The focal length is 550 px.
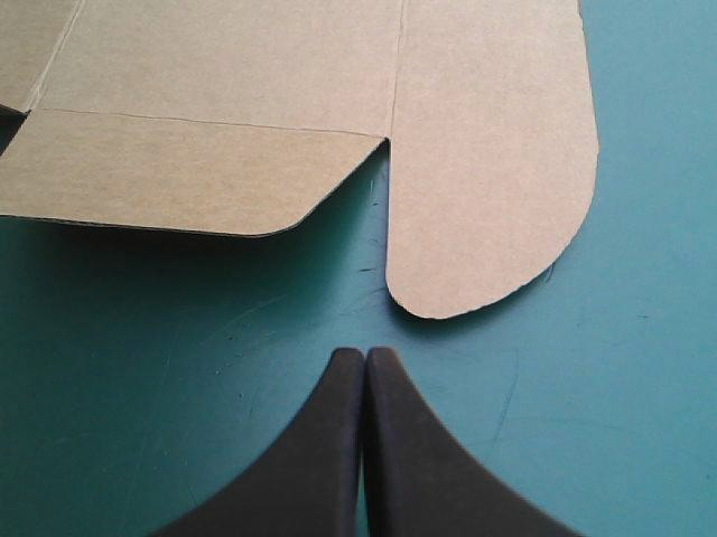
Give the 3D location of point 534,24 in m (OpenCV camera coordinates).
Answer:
(0.093, -0.115, 0.294)

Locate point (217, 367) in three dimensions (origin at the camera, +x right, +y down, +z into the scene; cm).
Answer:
(-5.7, 5.1, 22.6)

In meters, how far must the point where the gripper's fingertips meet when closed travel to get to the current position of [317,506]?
0.06

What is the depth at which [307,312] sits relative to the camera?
0.23 metres

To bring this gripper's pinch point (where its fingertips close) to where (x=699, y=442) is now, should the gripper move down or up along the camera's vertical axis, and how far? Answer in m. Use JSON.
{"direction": "down", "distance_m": 0.041}

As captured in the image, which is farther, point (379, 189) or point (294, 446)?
point (379, 189)

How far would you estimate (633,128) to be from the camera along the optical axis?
27.0 cm

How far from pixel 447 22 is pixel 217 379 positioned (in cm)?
21.7

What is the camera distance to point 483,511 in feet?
0.21

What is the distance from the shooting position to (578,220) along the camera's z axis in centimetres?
23.9

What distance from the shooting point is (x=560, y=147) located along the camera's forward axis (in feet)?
0.85

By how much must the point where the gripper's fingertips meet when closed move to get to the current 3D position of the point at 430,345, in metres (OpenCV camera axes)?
(0.028, 0.009, 0.101)

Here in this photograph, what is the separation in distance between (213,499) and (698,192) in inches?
9.97

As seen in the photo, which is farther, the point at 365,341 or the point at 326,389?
the point at 365,341

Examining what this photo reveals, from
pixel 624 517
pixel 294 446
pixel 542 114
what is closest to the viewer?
pixel 294 446

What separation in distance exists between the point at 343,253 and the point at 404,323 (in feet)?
0.14

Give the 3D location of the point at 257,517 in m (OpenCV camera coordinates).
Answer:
(-0.011, 0.030, 0.061)

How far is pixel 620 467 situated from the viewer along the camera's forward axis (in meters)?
0.20

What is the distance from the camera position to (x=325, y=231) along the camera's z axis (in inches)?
9.82

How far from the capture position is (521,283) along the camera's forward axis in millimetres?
226

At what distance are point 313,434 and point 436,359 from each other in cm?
14.4

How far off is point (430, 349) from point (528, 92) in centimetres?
13.9

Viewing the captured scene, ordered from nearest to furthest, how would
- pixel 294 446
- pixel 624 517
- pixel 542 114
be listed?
pixel 294 446, pixel 624 517, pixel 542 114

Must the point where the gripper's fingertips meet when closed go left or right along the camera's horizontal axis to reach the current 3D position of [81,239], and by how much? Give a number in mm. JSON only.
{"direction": "left", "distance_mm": 127}

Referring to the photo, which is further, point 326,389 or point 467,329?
point 467,329

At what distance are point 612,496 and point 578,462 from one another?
0.01 metres

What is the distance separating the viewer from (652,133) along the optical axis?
0.27m
